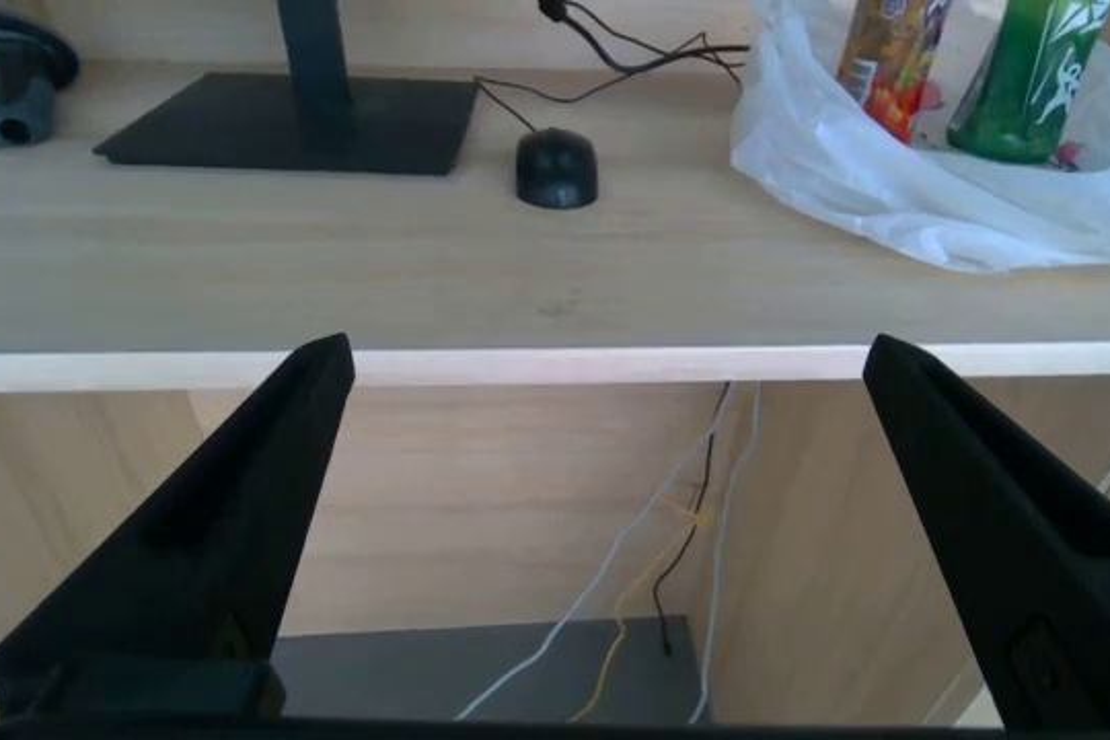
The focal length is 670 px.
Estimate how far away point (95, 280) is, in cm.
29.1
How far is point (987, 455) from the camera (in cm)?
9.6
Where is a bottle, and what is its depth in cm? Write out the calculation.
Pixel: (1010, 120)
Edges: (987, 57), (1076, 90)
Size in the image = √((1076 - 987)² + (90 - 57)²) = 95 px
Physical size ≈ 6.0 cm
Distance = focal length × physical size / size in the image = 670 × 6.0 / 95 = 42.3 cm
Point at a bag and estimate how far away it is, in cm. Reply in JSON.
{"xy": [973, 214], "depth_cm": 33.7}
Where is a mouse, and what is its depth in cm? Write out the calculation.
Pixel: (558, 155)
Edges: (516, 168), (597, 168)
Size in the image = 597 - 516 = 81 px
Physical size ≈ 4.8 cm
Distance = focal length × physical size / size in the image = 670 × 4.8 / 81 = 39.7 cm
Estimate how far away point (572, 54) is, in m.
0.670
